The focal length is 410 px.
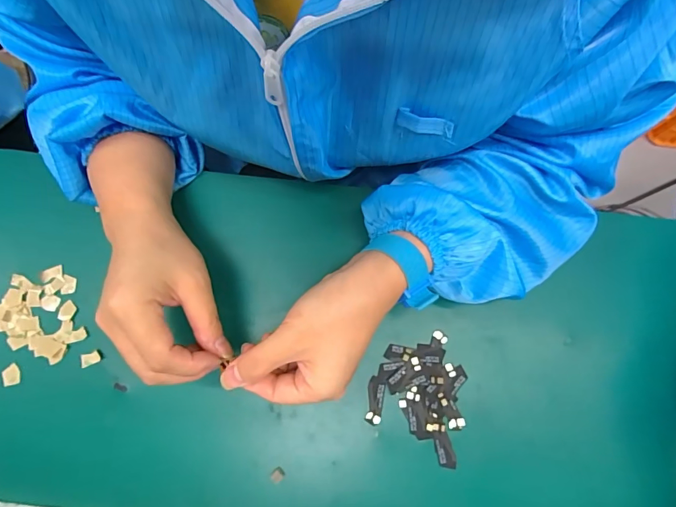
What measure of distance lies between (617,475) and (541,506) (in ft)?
0.234

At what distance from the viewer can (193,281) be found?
11.36 inches

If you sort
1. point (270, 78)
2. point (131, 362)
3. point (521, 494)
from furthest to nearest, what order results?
1. point (521, 494)
2. point (131, 362)
3. point (270, 78)

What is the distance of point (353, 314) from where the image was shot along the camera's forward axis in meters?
0.269

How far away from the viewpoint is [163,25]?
249mm

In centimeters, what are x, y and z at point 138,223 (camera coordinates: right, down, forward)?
(-14.6, -2.2, 30.0)

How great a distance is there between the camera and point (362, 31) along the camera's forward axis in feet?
0.771

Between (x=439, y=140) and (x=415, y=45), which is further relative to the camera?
(x=439, y=140)

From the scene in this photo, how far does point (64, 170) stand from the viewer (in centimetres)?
33.8

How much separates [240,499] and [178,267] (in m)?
0.195

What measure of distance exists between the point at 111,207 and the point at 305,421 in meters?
0.233

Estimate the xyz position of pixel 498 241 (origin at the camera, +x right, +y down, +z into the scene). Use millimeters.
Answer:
(115, -9, 293)

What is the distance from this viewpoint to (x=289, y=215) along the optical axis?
41.2 cm

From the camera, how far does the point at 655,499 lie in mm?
331

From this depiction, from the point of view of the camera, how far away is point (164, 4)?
0.781 ft

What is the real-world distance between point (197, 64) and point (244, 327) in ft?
0.748

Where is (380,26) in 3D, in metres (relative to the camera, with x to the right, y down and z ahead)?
(0.024, -0.127, 0.228)

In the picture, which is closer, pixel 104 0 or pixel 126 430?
pixel 104 0

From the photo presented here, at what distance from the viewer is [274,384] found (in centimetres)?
29.2

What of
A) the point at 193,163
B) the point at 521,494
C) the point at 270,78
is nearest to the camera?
the point at 270,78

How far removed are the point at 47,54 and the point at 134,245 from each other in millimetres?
186

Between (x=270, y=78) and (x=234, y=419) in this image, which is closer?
(x=270, y=78)

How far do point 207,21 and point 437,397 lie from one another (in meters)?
0.321
